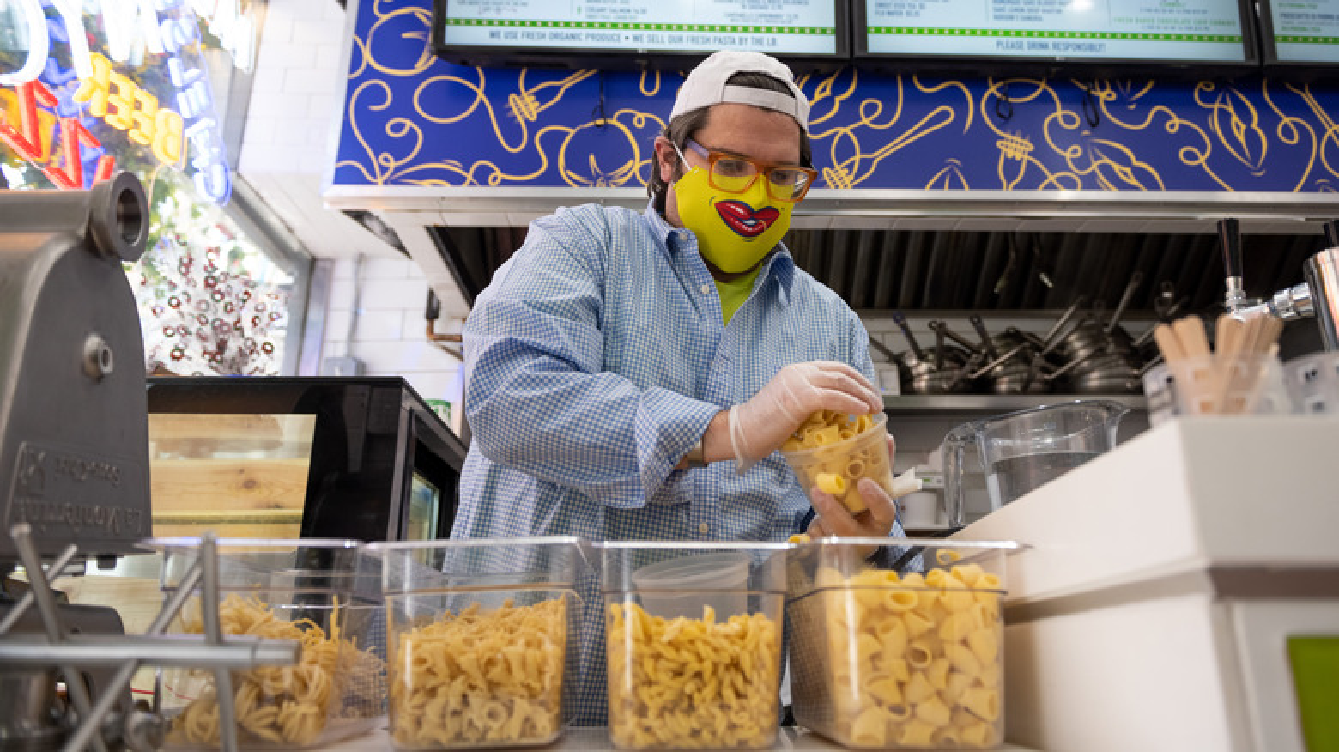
The square pasta container near (692, 642) or the latex glove near (797, 406): which one is nearer the camera?
Answer: square pasta container
For a 9 cm opening, is the square pasta container near (692, 642) narrow enough? Yes or no?
Answer: no
The latex glove near (797, 406) from the square pasta container near (692, 642), distance? Give it in cm. Leave out the unit.
Answer: 35.1
